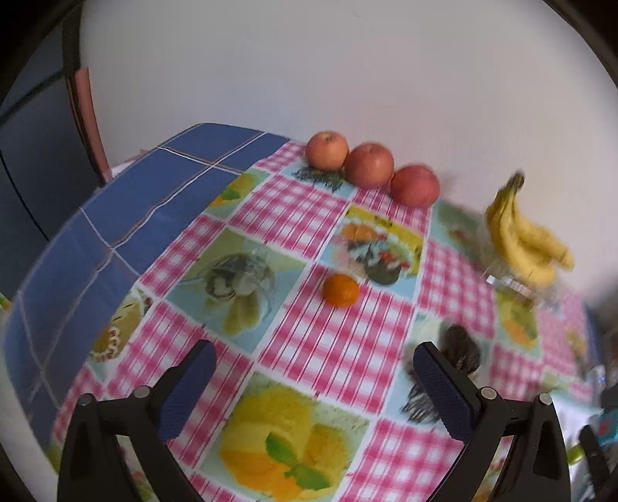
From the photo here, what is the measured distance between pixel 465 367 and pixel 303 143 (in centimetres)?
45.3

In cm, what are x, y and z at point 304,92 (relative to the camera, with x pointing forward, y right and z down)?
(34.9, -1.5, -33.2)

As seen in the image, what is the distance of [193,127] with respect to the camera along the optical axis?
1.484ft

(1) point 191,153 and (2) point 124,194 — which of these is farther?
(1) point 191,153

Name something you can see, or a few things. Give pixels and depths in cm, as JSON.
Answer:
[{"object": "pink checked tablecloth", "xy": [332, 348], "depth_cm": 21.3}]

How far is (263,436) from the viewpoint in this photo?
0.161 m

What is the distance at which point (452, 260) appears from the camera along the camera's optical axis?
0.291m

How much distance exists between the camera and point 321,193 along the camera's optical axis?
1.084ft

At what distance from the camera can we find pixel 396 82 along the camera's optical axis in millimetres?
274

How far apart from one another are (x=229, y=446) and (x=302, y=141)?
1.635 feet

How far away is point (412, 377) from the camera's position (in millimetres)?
202

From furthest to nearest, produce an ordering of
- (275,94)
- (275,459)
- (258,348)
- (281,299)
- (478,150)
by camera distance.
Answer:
(275,94)
(478,150)
(281,299)
(258,348)
(275,459)

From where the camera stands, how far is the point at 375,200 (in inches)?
13.45

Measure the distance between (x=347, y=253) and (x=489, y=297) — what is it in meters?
0.211

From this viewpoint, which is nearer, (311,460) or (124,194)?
(311,460)

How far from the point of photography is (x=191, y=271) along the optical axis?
0.240m

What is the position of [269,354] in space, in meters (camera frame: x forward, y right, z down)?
(0.203, -0.039, 0.075)

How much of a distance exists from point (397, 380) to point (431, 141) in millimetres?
368
